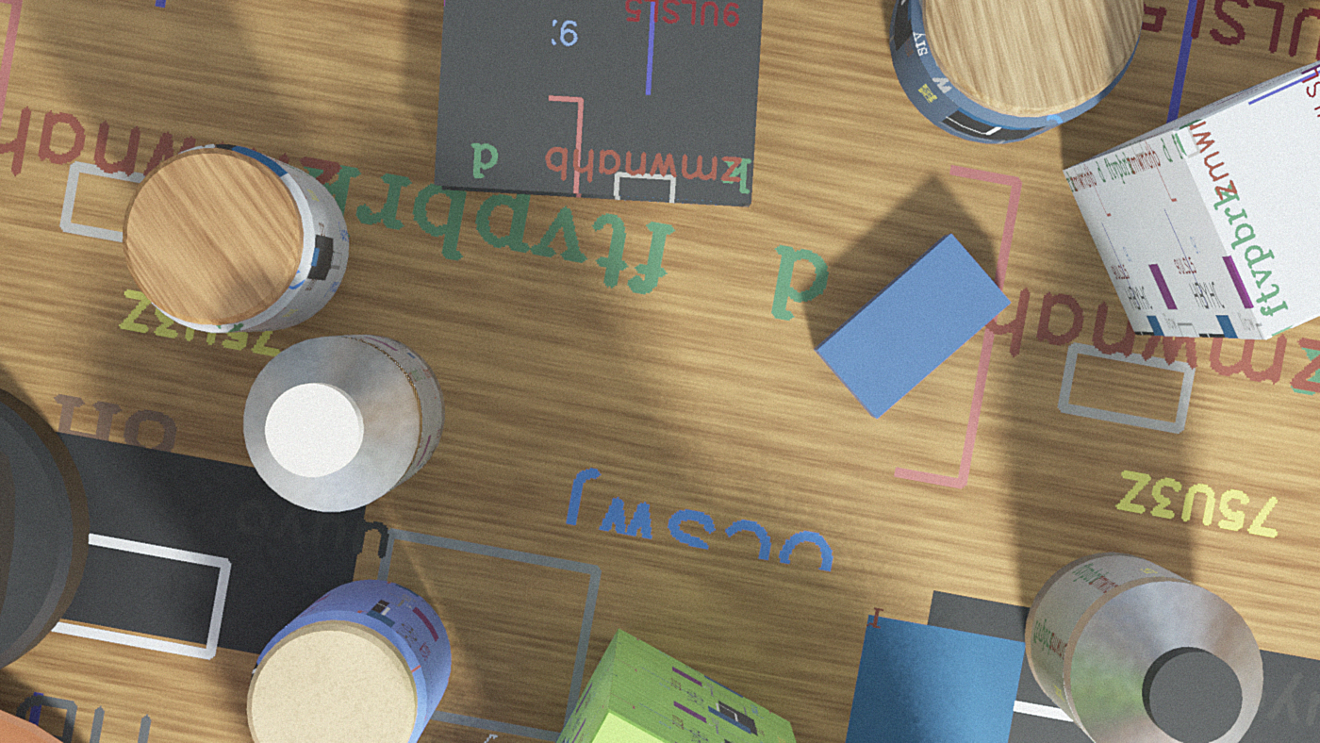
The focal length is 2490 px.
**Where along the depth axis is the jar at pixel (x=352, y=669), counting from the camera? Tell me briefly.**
Looks like 829 millimeters.

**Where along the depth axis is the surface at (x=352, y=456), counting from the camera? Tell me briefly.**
Looks like 807 millimeters.

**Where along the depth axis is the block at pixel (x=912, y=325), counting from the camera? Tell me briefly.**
Looks like 928 millimeters.

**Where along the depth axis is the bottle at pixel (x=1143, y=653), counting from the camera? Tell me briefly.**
Looks like 825 millimeters.

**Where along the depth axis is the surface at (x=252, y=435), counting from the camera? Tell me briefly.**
Looks like 840 millimeters.

